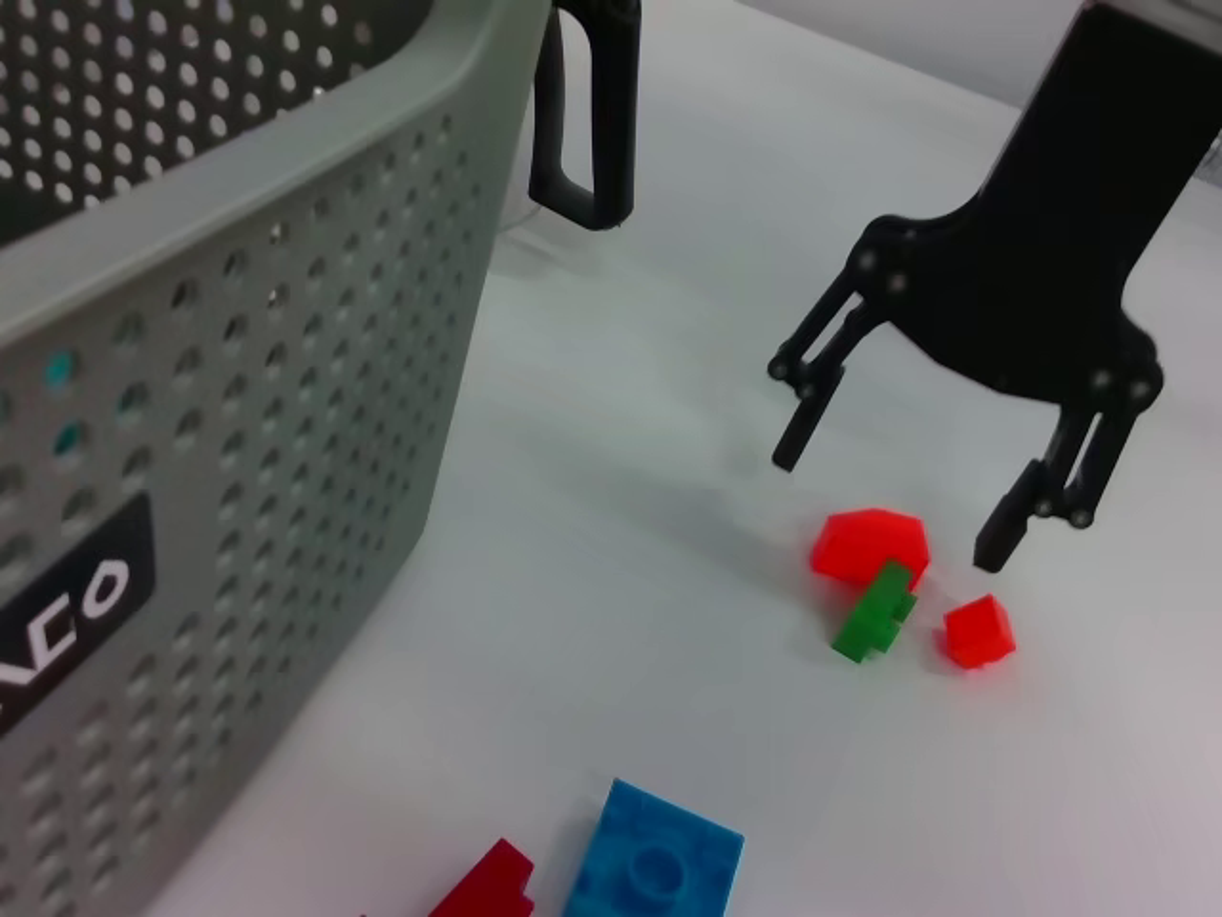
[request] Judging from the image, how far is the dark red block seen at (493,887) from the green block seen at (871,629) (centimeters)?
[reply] 13.4 cm
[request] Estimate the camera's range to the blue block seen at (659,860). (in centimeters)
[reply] 25.2 cm
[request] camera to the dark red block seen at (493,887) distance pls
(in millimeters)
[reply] 233 mm
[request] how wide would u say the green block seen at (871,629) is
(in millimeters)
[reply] 13 mm
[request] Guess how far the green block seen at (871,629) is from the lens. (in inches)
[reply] 12.6 in
